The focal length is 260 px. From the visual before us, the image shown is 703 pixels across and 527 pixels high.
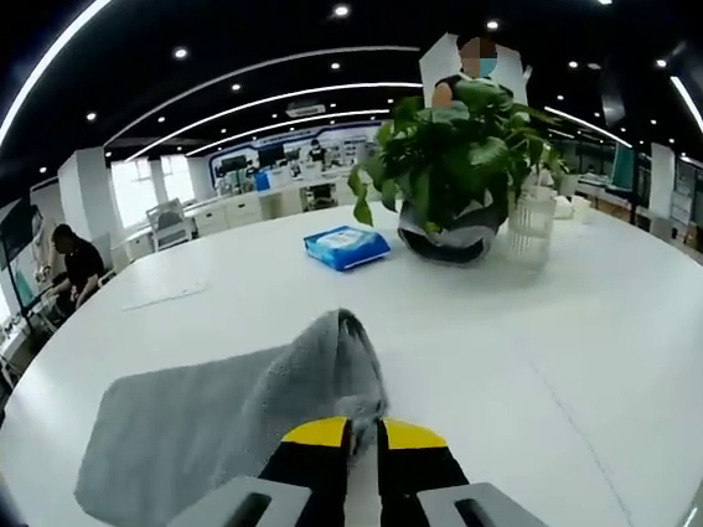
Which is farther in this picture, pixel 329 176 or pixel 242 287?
pixel 329 176

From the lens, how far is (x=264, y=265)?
54.1 cm

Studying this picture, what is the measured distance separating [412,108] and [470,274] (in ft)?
0.97

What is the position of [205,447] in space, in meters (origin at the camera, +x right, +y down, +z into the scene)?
(-0.126, 0.148, 0.152)

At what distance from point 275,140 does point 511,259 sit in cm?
641.8

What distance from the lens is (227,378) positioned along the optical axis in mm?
228

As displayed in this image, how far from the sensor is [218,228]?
2.46 metres

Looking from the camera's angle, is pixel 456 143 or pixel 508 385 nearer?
pixel 508 385

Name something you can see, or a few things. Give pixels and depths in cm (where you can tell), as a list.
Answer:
- cloth (212, 425): 17.3 cm
- glass vase (530, 227)
- blue wipes pack (345, 244): 46.9 cm
- potted plant (454, 164): 31.0 cm

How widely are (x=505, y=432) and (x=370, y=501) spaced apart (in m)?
0.11

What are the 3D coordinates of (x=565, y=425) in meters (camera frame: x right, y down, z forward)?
(0.173, 0.123, 0.124)

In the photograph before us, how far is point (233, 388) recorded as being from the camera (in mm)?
215

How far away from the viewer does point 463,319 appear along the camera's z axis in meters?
0.28

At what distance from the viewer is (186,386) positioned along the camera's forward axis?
21.9 centimetres

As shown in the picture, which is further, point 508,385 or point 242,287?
point 242,287

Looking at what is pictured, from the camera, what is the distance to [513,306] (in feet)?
0.94

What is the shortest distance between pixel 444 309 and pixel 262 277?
1.112 ft

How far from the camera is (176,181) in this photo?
16.817 ft
